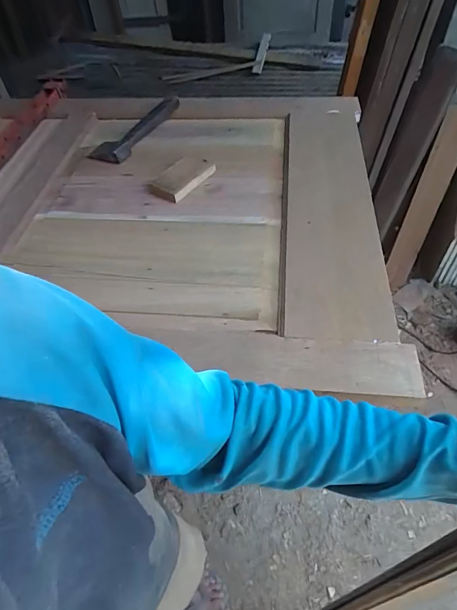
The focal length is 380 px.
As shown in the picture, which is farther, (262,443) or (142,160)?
(142,160)

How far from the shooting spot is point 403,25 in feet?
4.034

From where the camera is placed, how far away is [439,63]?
4.315ft

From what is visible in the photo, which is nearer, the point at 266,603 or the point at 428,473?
the point at 428,473

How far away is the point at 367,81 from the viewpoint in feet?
4.550

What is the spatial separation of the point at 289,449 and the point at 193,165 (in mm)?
798

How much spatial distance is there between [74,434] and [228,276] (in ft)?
1.839

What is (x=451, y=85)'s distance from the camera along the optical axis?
1.298m

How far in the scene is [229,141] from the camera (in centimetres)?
104.7

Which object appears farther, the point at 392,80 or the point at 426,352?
the point at 426,352

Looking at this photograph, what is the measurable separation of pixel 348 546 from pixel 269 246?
3.294 feet

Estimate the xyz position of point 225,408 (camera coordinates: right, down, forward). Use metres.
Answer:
(-0.003, 0.089, 0.324)

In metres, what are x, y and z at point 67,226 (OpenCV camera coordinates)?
(-0.383, -0.185, 0.891)

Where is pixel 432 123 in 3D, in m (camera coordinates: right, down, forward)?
(0.767, -0.682, 1.412)

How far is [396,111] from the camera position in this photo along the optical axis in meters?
1.469

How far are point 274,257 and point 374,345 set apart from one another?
279 mm

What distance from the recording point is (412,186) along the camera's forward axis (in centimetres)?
161.1

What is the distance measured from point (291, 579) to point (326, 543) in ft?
0.499

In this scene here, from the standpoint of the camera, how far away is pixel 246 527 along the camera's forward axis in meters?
1.234

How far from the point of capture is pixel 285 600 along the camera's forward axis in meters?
1.104

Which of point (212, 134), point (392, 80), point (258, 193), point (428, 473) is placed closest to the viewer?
point (428, 473)

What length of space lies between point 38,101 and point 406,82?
51.06 inches

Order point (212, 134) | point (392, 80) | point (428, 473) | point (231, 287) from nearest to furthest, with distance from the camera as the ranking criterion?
point (428, 473) → point (231, 287) → point (212, 134) → point (392, 80)
